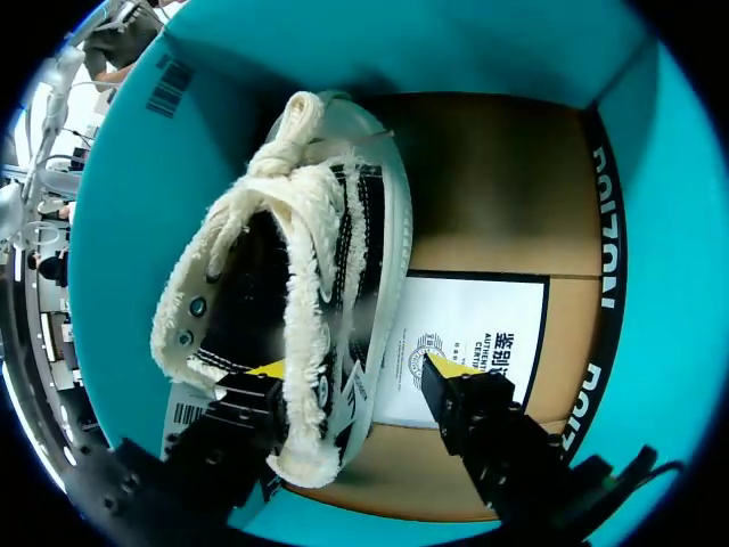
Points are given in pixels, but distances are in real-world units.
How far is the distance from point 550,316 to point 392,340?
112 mm

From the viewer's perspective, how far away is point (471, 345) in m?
0.141

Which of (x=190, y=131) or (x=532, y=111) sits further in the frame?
(x=532, y=111)

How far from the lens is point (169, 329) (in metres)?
0.077

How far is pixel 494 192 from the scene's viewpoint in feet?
0.446

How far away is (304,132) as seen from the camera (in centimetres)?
8.6

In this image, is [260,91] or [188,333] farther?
[260,91]

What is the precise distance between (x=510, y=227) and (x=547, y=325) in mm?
71

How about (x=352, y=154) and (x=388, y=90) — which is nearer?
(x=352, y=154)

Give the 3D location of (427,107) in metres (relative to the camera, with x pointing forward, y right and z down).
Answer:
(0.147, 0.046, -0.124)

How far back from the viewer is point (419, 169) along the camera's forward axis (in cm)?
15.1

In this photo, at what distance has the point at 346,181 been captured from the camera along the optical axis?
98 mm

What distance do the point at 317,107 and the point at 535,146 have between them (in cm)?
15.1

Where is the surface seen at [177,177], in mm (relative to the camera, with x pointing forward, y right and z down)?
(92, -103, -51)

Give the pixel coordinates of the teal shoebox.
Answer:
(478, 46)

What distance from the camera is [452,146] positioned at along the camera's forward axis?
0.144 metres

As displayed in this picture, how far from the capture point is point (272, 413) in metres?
0.062

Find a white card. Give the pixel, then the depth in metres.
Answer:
(478, 342), 0.140 metres

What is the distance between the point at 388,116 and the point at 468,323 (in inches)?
6.26
